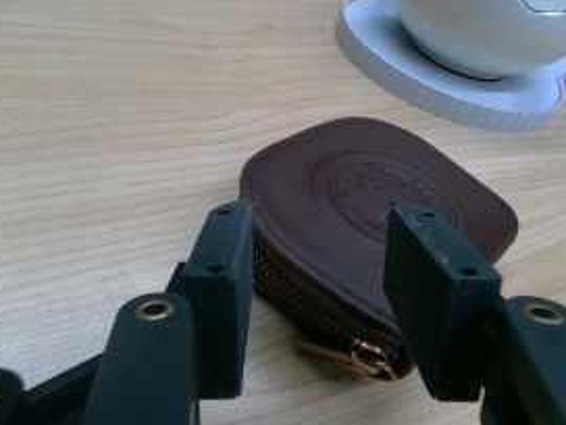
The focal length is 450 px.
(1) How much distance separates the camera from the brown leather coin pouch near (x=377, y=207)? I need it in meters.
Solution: approximately 0.159 m
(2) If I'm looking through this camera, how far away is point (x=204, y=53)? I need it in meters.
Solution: approximately 0.263 m
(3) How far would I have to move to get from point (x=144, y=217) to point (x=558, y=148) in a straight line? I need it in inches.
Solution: approximately 10.3 in
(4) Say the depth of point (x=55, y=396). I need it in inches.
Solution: approximately 2.4 in
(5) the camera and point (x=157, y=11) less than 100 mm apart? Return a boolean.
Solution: false
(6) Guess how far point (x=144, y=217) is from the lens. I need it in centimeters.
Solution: approximately 16.9 cm
